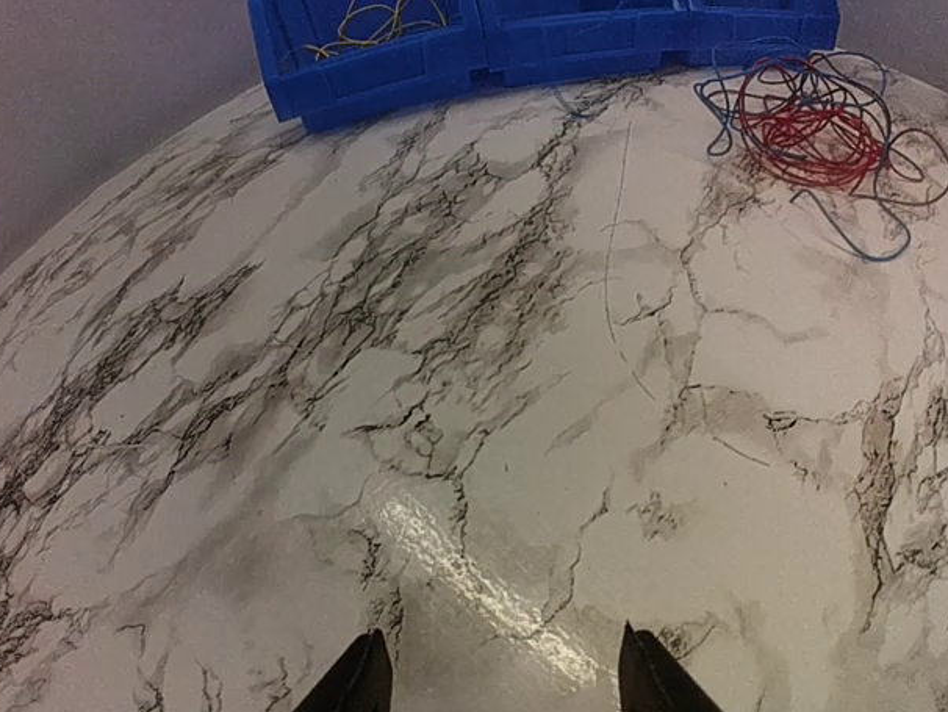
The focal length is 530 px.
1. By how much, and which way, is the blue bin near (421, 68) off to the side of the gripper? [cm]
For the blue bin near (421, 68): 5.5 cm to the left.
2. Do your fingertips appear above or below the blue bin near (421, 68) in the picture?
The fingertips appear below the blue bin near (421, 68) in the picture.
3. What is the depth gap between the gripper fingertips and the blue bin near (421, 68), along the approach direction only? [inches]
Roughly 12.3 in ahead of the tips.
